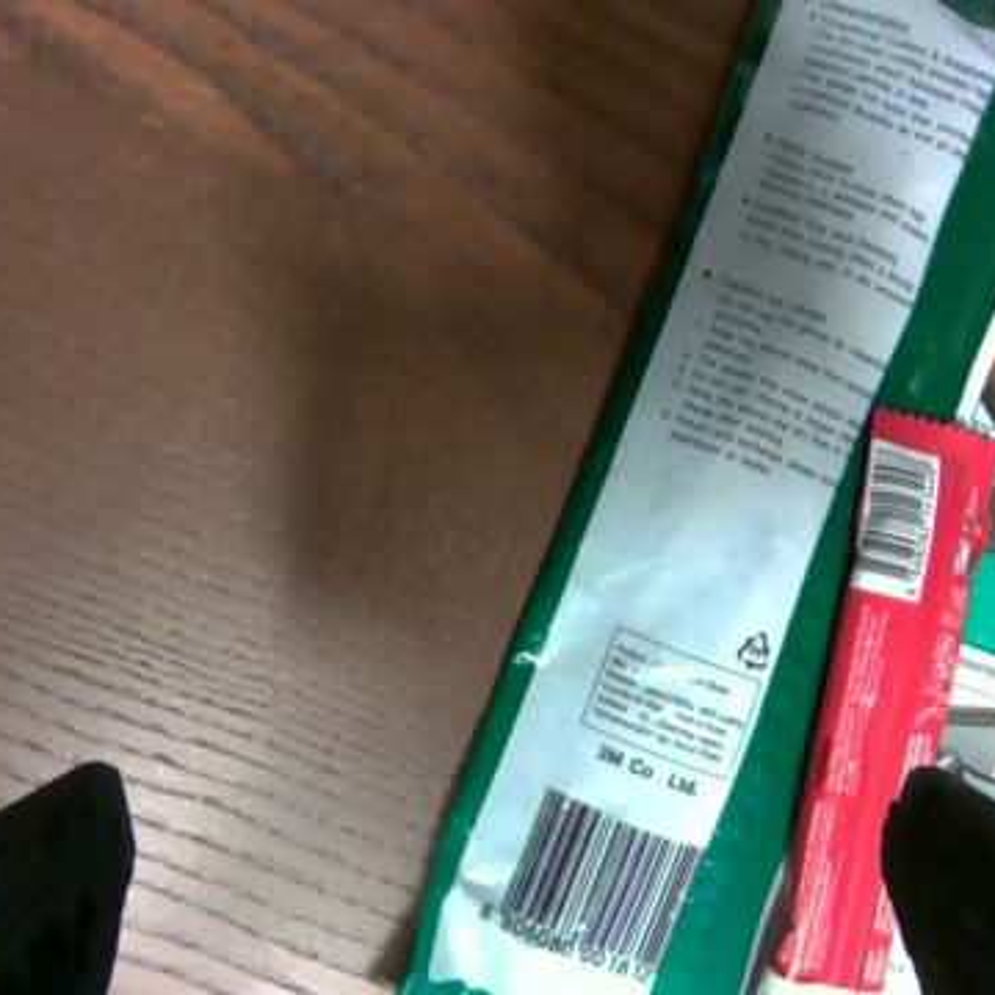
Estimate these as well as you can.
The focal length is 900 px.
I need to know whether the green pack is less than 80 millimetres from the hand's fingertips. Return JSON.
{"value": false}
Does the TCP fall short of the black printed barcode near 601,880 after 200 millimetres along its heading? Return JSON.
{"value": false}
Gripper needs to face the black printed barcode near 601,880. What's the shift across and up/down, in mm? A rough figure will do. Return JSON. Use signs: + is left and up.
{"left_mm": -22, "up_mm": -86}
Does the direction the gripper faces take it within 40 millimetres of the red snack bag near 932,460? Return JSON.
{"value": false}
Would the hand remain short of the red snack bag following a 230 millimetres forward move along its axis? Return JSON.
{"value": false}
